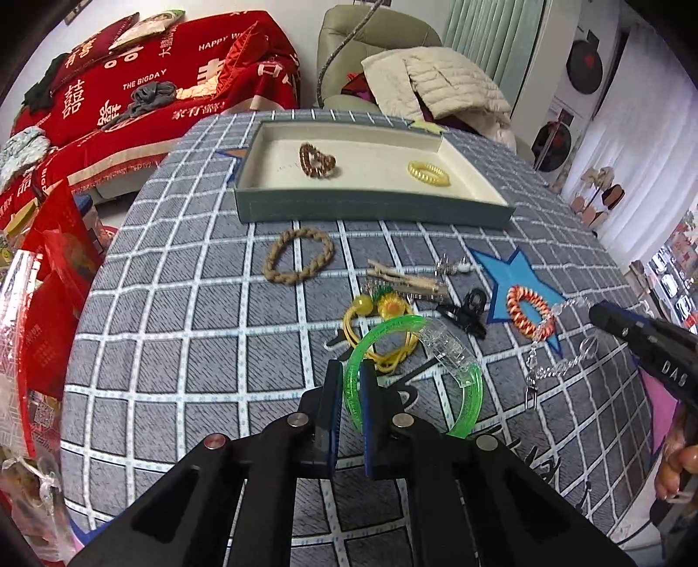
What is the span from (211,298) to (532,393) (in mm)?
243

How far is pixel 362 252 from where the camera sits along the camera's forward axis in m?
0.217

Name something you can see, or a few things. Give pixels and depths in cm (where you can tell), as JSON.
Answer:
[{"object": "wooden clip", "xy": [408, 281], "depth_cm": 19.5}, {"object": "tan braided bracelet", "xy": [298, 256]}, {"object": "yellow coil bracelet", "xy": [429, 173]}, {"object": "grey tray", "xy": [371, 207], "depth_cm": 23.0}, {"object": "black clip", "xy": [467, 312], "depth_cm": 17.5}, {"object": "brown heart-shaped bracelet", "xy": [317, 160]}]

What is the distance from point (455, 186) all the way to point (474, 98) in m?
0.573

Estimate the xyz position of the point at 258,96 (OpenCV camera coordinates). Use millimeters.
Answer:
(-329, -711, 708)

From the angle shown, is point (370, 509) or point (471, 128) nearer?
point (370, 509)

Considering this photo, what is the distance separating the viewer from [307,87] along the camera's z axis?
128.0cm

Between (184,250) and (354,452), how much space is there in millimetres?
199

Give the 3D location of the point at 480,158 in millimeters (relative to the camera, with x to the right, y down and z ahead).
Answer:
(253, -278, 437)

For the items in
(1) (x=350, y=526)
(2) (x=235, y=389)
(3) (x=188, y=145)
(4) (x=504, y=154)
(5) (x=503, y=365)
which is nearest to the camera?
(1) (x=350, y=526)

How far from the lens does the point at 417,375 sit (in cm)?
16.0

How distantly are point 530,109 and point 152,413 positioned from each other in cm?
182.8

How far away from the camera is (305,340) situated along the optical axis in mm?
163

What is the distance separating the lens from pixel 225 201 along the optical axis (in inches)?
9.31

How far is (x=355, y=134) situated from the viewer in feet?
1.158

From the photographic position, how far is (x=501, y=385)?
0.161 metres

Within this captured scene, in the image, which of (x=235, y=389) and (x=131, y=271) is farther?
(x=131, y=271)

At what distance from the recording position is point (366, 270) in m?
0.206
